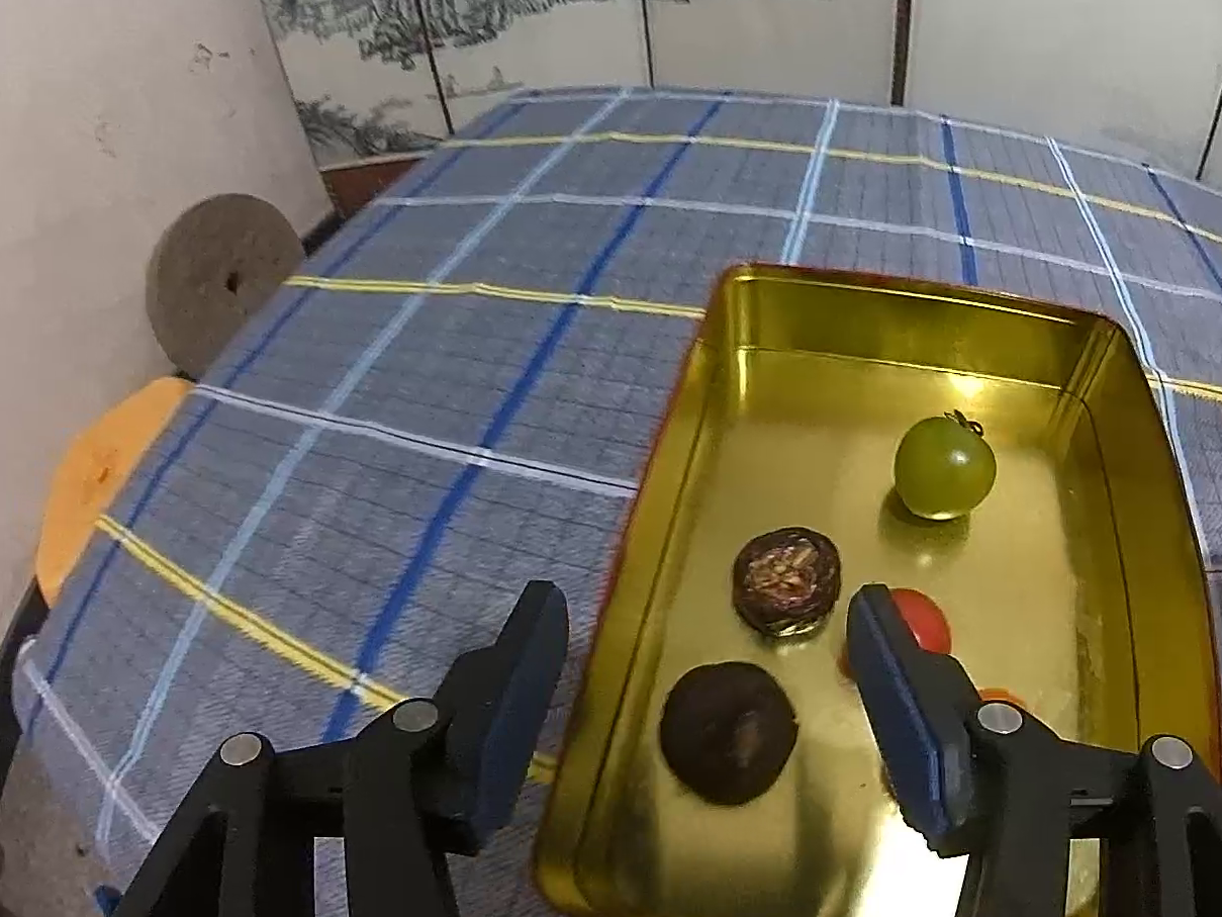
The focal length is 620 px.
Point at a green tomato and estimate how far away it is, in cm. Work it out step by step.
Location: (945, 466)
Endpoints: (932, 416), (955, 517)
Size in pixels = √((955 − 932)² + (517 − 416)²) = 104 px
Physical size ≈ 3.6 cm
Depth = focal length × physical size ÷ size in pixels = 620 × 3.6 ÷ 104 = 21.5 cm
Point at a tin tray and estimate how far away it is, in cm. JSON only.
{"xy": [1068, 585], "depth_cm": 19.6}
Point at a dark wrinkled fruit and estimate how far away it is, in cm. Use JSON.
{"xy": [727, 731], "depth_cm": 14.8}
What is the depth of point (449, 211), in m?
0.406
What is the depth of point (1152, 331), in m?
0.284
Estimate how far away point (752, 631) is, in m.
0.197
